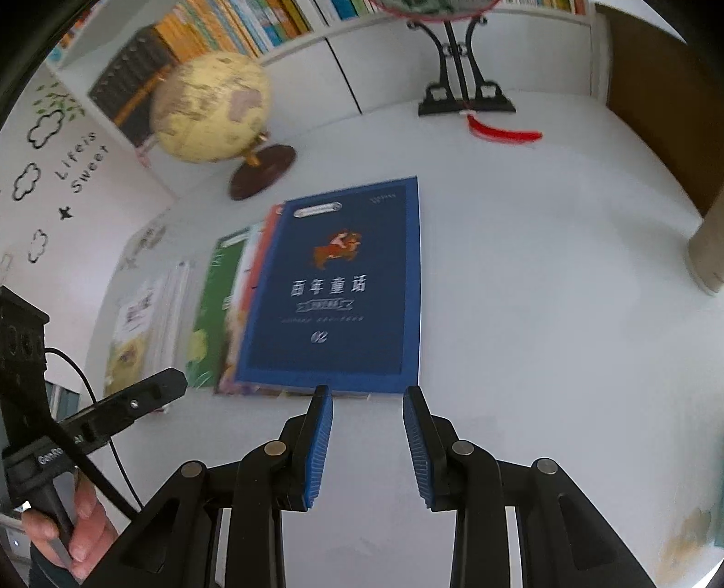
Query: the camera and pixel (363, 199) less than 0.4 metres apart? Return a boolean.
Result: true
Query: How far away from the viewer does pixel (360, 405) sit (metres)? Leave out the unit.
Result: 0.20
